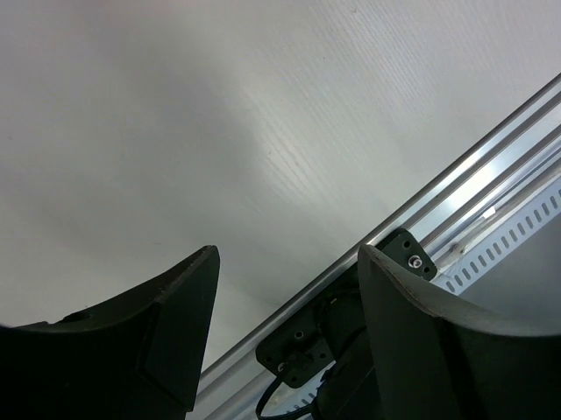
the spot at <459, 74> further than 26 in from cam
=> no
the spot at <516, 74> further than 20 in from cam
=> no
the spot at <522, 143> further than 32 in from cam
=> no
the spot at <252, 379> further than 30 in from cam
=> no
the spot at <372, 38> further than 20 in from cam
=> no
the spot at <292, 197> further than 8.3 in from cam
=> yes
